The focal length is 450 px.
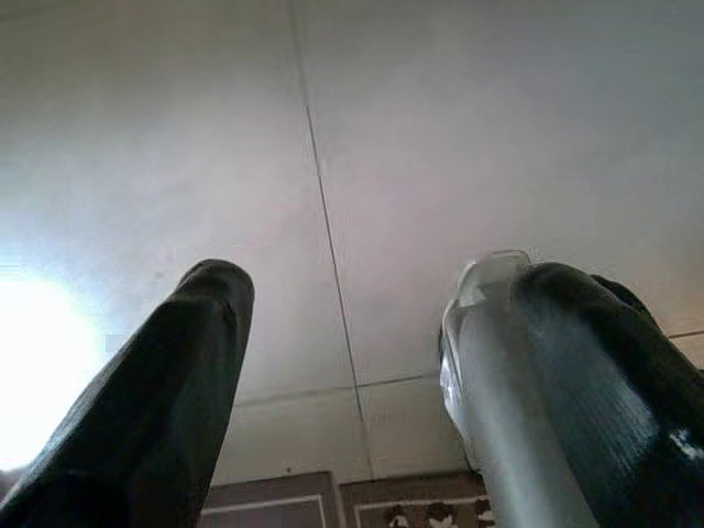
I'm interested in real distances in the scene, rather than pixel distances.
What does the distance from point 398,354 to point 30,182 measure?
0.524 m

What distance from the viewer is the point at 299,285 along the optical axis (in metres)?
0.538

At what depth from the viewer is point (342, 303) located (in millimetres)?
532

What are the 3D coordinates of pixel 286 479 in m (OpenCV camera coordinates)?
(-0.085, 0.260, 0.542)

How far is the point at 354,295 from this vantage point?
1.742ft

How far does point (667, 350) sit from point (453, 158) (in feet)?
1.564

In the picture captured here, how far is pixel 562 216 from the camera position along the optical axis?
505 mm

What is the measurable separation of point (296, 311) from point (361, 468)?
201mm

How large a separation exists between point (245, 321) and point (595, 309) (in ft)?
0.218

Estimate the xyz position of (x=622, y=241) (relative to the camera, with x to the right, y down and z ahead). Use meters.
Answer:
(0.297, -0.025, 0.501)

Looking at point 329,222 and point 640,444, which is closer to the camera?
point 640,444

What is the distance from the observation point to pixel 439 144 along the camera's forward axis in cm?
52.0

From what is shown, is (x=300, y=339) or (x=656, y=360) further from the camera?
(x=300, y=339)

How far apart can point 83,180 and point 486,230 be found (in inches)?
20.00

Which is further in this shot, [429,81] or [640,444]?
[429,81]

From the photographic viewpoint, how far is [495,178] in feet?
1.681

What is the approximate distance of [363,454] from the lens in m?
0.532

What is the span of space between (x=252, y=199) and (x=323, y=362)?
214 millimetres

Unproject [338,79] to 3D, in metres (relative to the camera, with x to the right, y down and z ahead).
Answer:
(-0.022, -0.220, 0.536)

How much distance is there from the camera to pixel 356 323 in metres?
0.531

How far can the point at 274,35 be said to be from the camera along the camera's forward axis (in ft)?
1.791
